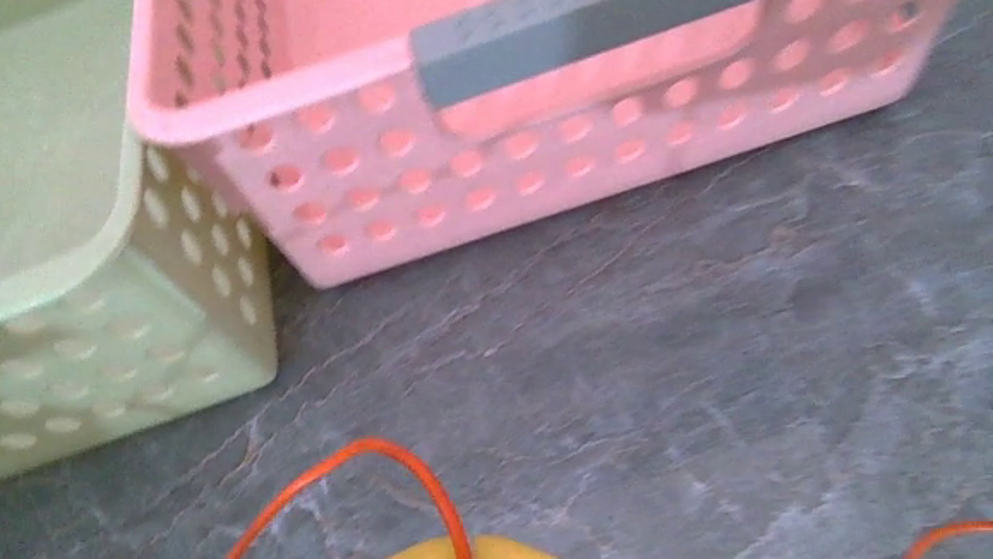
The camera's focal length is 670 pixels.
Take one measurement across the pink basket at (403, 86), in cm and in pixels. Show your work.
True size ≈ 20.8 cm
Edges: (131, 98), (897, 98)
Size in pixels = 897 − 131 = 766 px
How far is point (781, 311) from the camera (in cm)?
18.0
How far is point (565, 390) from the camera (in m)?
0.18
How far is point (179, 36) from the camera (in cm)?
17.8
